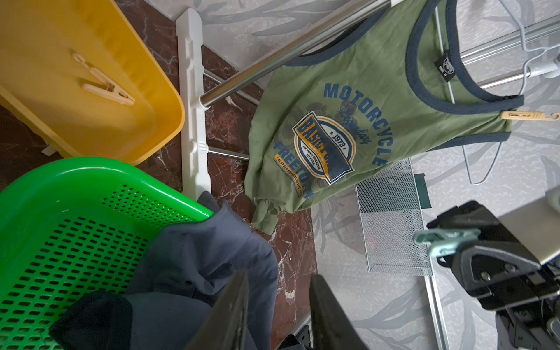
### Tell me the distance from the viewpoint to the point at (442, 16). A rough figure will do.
around 32 cm

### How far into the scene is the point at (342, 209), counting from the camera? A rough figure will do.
around 82 cm

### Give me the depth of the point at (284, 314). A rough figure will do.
around 56 cm

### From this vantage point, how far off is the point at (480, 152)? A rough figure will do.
around 61 cm

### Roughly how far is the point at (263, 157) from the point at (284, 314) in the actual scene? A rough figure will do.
around 42 cm

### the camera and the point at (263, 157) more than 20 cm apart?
yes

